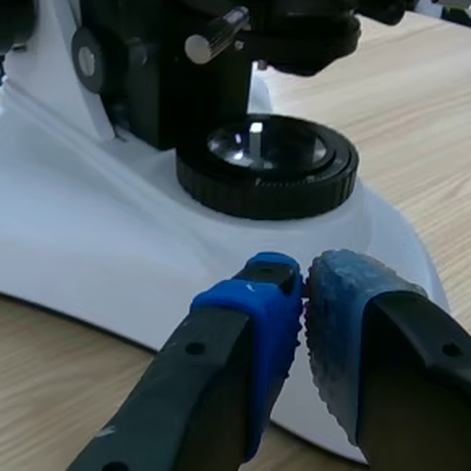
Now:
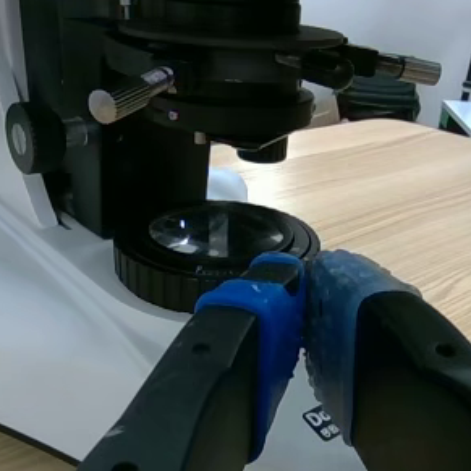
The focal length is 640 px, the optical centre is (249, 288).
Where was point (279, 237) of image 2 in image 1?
[323, 151]
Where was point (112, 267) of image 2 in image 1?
[175, 178]
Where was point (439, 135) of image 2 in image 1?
[446, 27]
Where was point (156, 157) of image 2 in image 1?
[206, 75]
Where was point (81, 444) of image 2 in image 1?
[152, 331]
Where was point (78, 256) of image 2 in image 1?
[142, 168]
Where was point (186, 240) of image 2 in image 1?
[241, 153]
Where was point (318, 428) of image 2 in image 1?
hidden
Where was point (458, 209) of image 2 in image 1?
[467, 108]
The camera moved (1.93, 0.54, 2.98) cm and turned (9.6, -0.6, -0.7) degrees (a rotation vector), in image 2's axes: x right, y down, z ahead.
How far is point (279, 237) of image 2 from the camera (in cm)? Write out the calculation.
Match in image 1: (323, 151)
Lens distortion: small
Corrected for the turn = (323, 151) rotated by (-9.6, 0.6, 0.7) degrees = (329, 261)
Parallax in x = 329 - 279 = 50 px
Pixels from centre = 329 - 249 = 80 px
Depth = (focal length * move right - pixels from centre * move ahead) / parallax = (640 * 1.93 - 80 * 2.98) / 50 = (1235.2 - 238.4) / 50 = 996.8 / 50 = 19.9 cm
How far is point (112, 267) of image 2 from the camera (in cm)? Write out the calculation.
Match in image 1: (175, 178)
Lens distortion: small
Corrected for the turn = (175, 178) rotated by (-9.6, 0.6, 0.7) degrees = (184, 286)
Parallax in x = 184 - 112 = 72 px
Pixels from centre = 184 - 249 = -65 px
Depth = (focal length * move right - pixels from centre * move ahead) / parallax = (640 * 1.93 - (-65) * 2.98) / 72 = (1235.2 - (-193.7)) / 72 = 1428.9 / 72 = 19.8 cm
